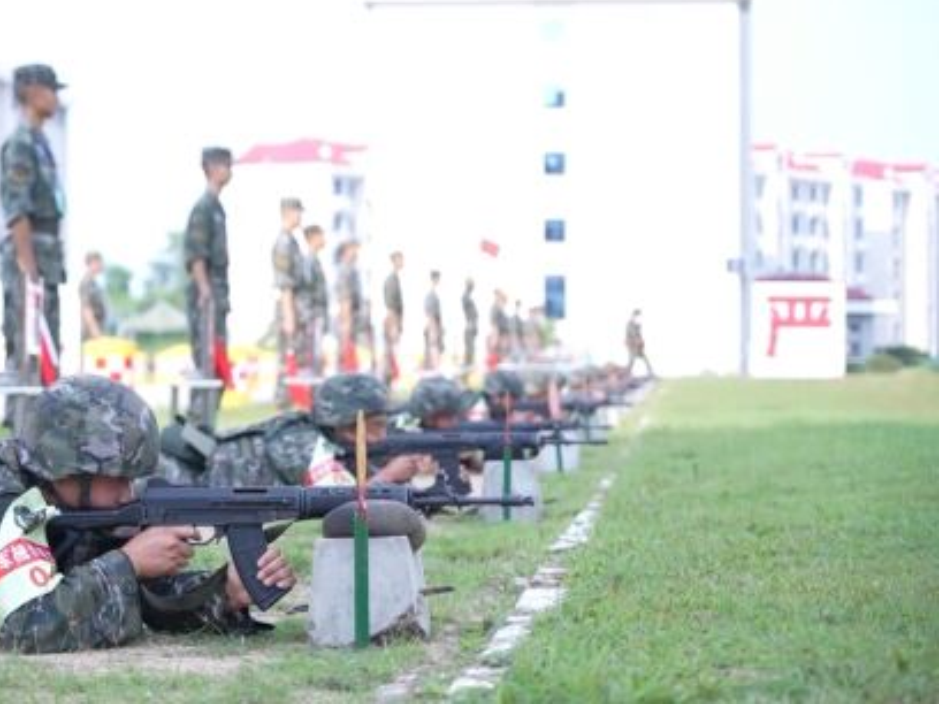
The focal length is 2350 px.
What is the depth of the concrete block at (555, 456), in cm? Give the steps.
Opposite edges: (534, 459), (580, 459)
Actual span ≈ 31.0 cm
Apparent span = 580 - 534 = 46 px
Distance from the camera = focal length · actual span / apparent span = 2350 · 31.0 / 46 = 1583.7 cm
